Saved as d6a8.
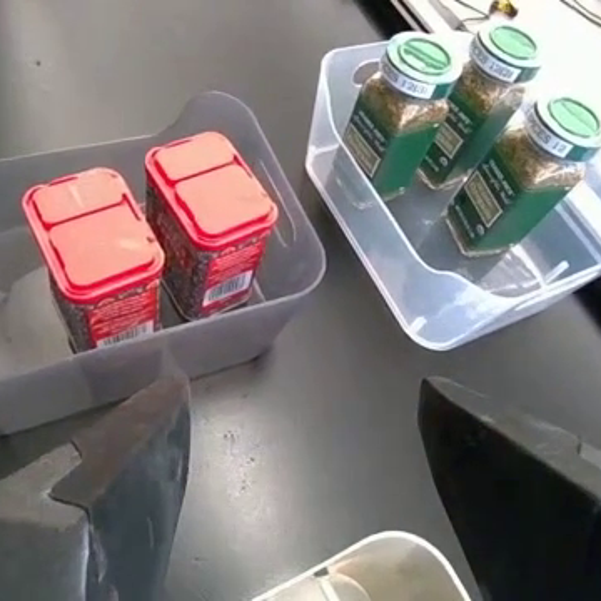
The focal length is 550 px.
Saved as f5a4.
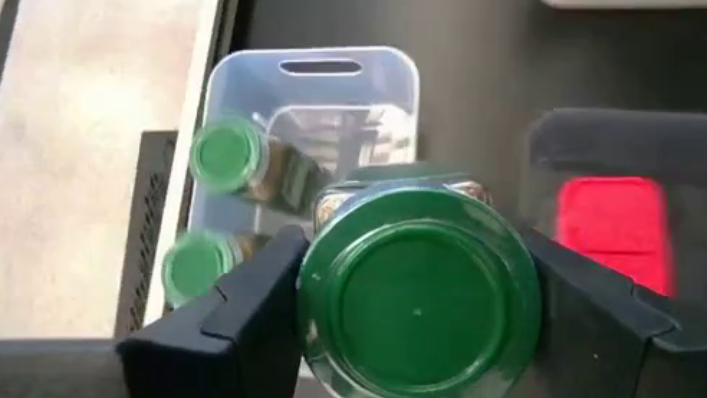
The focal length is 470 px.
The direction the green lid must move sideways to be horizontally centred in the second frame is right.
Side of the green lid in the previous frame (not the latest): right.
